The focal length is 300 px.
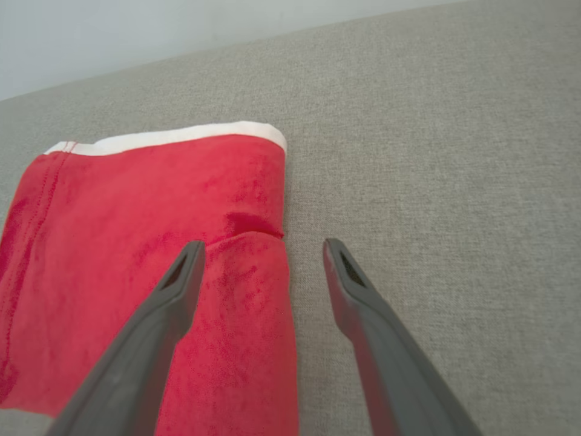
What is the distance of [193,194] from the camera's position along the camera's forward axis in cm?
15.9

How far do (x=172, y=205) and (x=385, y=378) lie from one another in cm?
13.4

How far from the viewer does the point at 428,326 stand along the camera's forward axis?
142 mm

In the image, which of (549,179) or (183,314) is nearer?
(183,314)

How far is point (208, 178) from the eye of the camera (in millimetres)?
162

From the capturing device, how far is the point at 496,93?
0.198m

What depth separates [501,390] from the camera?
0.125 m

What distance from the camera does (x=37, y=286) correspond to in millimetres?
149

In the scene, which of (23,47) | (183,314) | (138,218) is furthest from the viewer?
(23,47)

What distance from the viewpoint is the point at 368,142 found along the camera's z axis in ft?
0.654

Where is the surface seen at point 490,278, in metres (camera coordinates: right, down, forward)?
(0.097, 0.029, 0.146)

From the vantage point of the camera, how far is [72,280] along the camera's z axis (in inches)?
5.85

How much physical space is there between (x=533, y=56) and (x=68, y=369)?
1.112 ft

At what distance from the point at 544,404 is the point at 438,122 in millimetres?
159

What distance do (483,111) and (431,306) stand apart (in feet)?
0.426

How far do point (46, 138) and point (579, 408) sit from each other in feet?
1.472

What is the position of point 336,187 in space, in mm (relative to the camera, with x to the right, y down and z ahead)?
(28, -19, 188)

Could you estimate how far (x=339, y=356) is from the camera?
0.474 feet

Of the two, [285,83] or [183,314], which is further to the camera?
[285,83]

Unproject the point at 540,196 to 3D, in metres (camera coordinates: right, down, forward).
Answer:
(0.130, -0.011, 0.159)

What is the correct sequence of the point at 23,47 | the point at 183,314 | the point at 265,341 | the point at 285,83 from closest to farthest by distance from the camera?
the point at 183,314 < the point at 265,341 < the point at 285,83 < the point at 23,47

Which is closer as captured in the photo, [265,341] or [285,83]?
[265,341]

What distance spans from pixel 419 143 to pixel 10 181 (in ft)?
1.199
